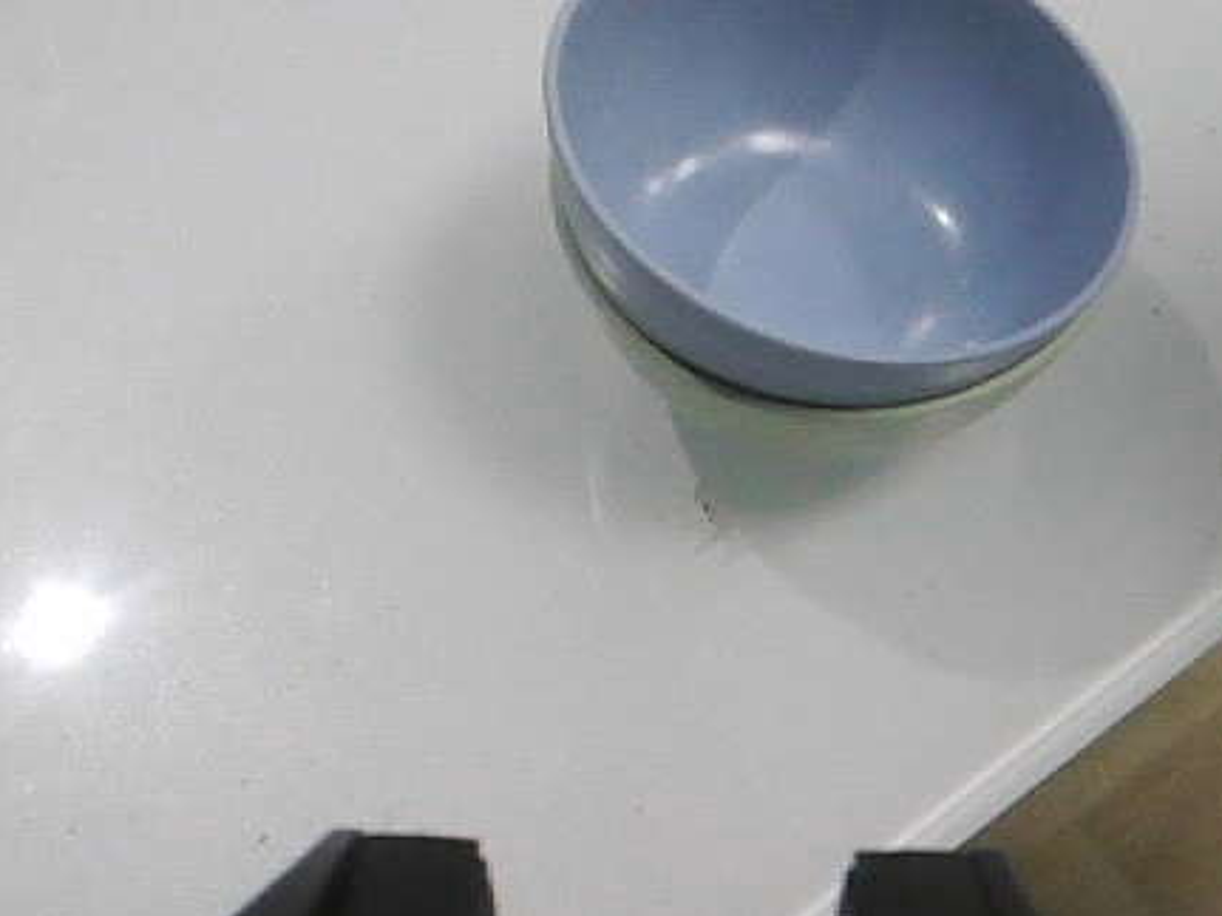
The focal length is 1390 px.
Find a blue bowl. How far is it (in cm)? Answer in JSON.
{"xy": [846, 199], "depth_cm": 36.1}
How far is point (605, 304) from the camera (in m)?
0.307
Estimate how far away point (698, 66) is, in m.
0.351
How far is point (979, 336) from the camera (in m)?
0.341
